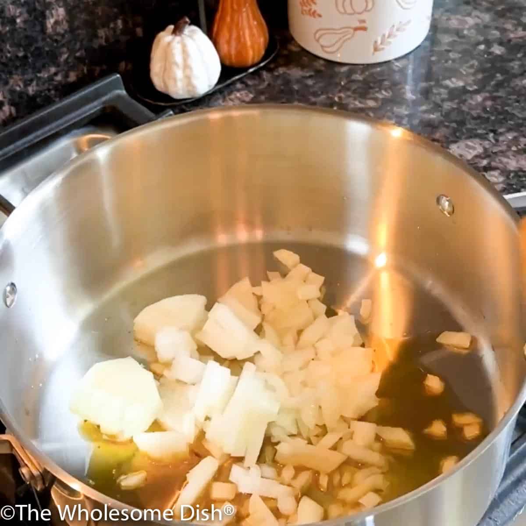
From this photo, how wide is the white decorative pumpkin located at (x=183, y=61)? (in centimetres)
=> 6.9 cm
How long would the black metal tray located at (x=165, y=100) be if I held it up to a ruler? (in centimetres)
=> 15.1 cm
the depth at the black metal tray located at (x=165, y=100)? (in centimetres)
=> 114.6 cm
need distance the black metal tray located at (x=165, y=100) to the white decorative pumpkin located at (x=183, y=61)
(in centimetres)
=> 5.2 cm
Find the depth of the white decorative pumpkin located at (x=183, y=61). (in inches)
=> 43.8 in
